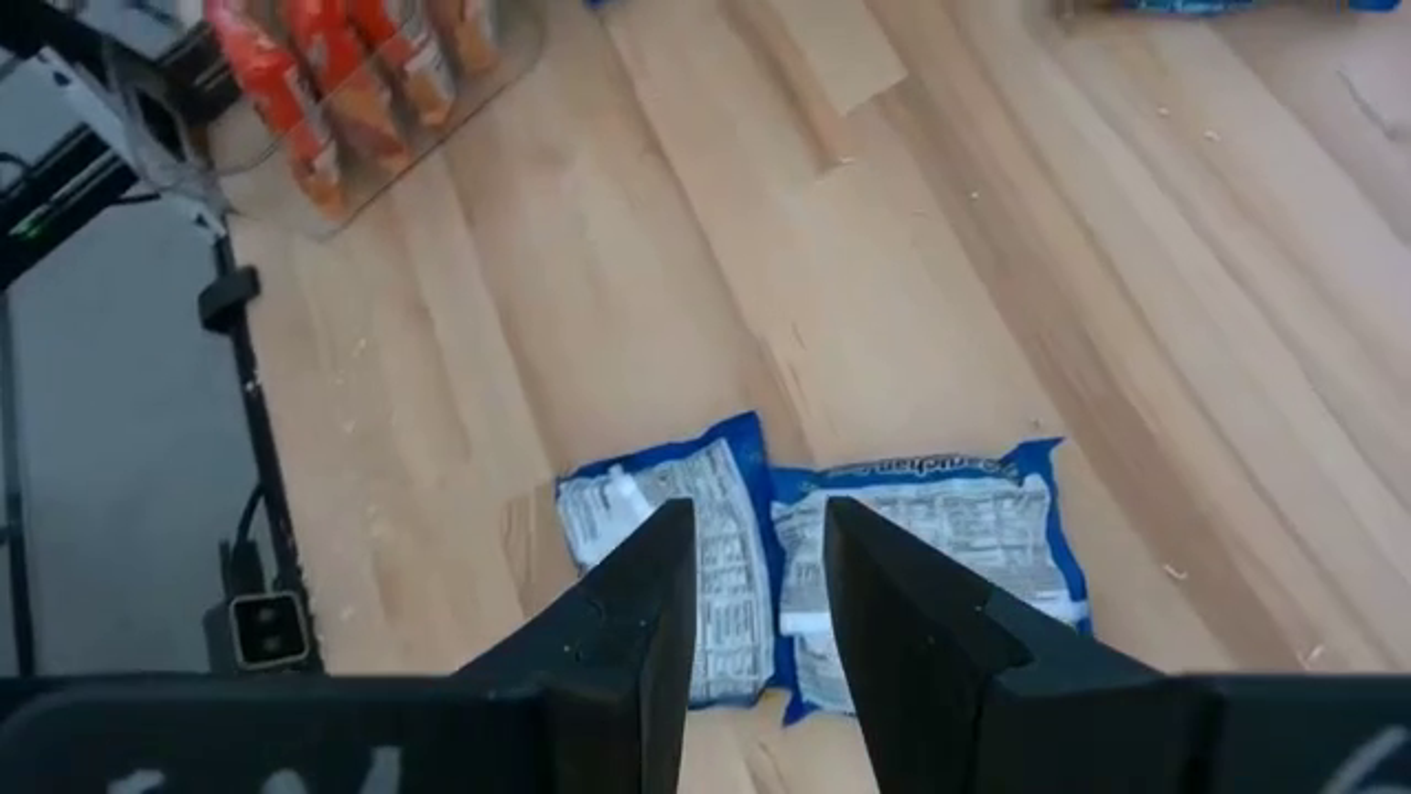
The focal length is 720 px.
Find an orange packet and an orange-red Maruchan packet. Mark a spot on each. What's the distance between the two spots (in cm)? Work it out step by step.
Orange packet: pixel (356, 89), depth ≈ 43.3 cm
Orange-red Maruchan packet: pixel (433, 100), depth ≈ 46.5 cm
Difference across the image ≈ 3.6 cm
Depth difference = 46.5 - 43.3 = 3.2 cm
Distance = sqrt(difference across the image^2 + depth difference^2) = sqrt(3.6^2 + 3.2^2) = 4.8 cm
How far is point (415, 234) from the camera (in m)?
0.480
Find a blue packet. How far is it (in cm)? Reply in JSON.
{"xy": [708, 470], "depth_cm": 34.9}
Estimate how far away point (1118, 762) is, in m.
0.044
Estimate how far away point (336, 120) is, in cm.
44.7
